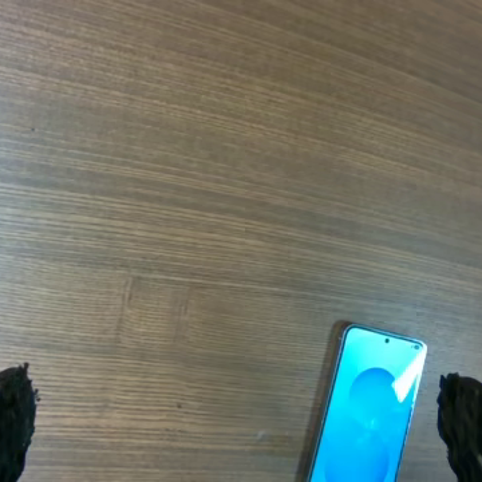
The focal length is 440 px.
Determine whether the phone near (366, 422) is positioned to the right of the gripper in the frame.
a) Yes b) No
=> a
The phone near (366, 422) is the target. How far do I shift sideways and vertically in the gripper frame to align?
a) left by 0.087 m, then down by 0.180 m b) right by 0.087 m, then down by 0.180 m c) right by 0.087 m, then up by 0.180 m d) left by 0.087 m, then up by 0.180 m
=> b
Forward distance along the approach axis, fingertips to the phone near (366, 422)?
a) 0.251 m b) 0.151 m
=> b
